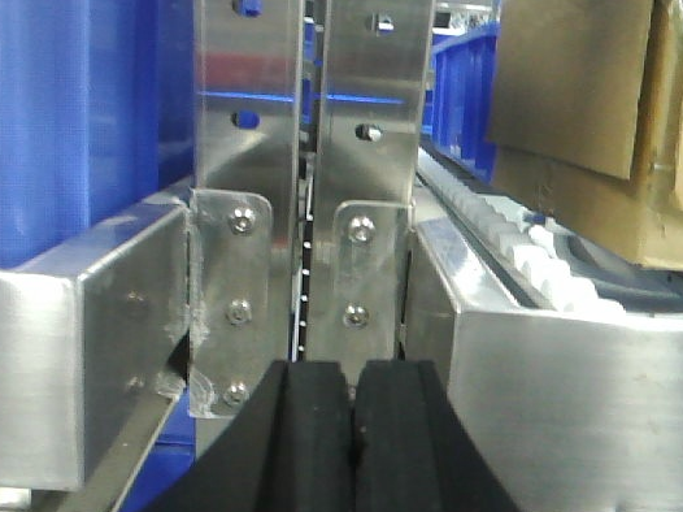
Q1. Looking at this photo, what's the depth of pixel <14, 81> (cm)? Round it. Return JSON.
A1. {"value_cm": 21}

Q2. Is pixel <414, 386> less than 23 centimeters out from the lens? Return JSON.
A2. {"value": true}

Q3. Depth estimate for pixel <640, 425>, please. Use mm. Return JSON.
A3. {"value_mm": 189}

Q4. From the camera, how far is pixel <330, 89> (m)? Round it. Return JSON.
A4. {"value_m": 0.28}

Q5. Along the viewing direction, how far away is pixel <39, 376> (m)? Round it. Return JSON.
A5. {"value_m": 0.18}

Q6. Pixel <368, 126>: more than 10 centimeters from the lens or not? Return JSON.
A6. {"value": true}

